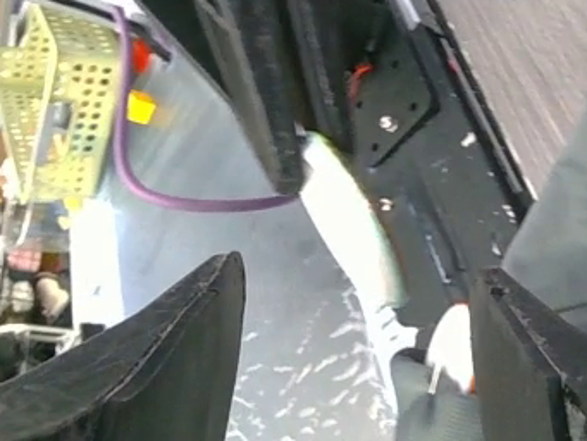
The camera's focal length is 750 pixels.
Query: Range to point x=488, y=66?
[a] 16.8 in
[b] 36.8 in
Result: a
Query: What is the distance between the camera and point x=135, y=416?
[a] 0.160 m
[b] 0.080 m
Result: b
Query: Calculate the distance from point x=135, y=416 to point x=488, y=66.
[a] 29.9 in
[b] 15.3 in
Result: b
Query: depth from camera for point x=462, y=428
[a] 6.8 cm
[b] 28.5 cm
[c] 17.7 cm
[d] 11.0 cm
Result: c
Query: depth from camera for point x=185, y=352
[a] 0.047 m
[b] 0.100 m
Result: b
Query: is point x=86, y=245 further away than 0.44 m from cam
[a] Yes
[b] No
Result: a
